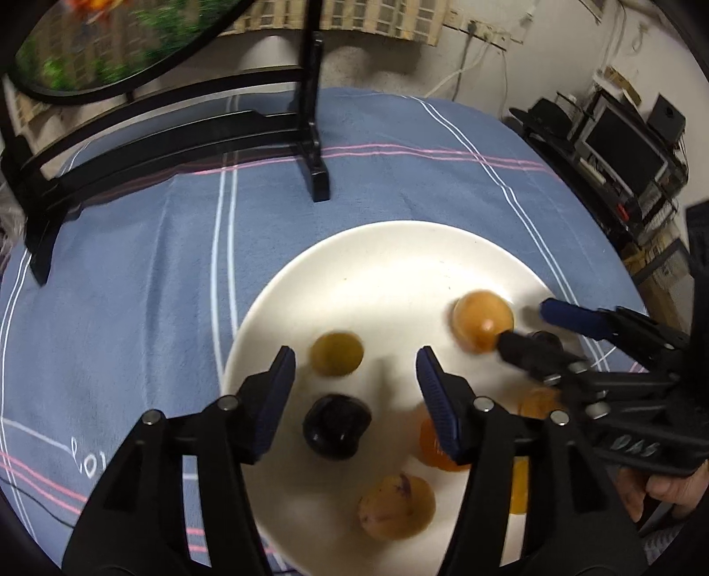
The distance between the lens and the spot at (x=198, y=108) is 0.311 meters.
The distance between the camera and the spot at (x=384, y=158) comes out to 0.281 meters.
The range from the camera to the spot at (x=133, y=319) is 0.149 meters.
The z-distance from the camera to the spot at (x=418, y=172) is 0.274 meters.
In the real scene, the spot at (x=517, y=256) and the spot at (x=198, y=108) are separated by 0.479 meters, point to point.
